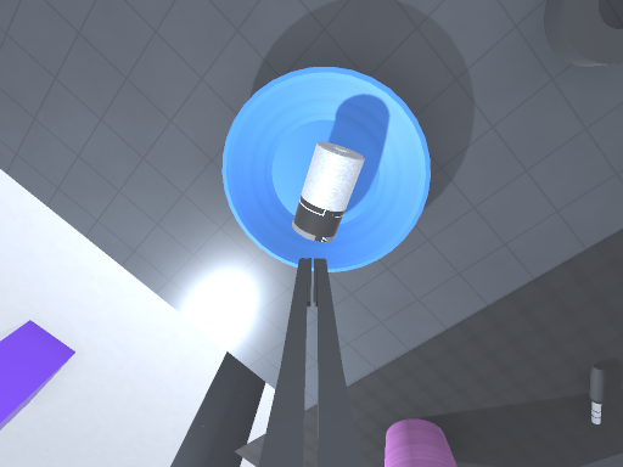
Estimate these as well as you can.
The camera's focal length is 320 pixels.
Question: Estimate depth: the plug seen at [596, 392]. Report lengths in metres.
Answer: approx. 0.277 meters

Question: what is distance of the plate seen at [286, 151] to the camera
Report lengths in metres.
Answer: approx. 0.230 meters

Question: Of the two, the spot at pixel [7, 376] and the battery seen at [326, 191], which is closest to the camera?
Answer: the battery seen at [326, 191]

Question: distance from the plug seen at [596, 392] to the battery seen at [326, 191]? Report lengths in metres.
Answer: approx. 0.298 meters

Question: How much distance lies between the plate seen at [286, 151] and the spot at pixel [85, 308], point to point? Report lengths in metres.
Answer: approx. 1.641 meters

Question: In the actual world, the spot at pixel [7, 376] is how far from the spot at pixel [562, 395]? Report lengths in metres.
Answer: approx. 1.904 meters

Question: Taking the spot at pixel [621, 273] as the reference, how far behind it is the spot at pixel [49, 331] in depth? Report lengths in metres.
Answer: approx. 1.314 meters

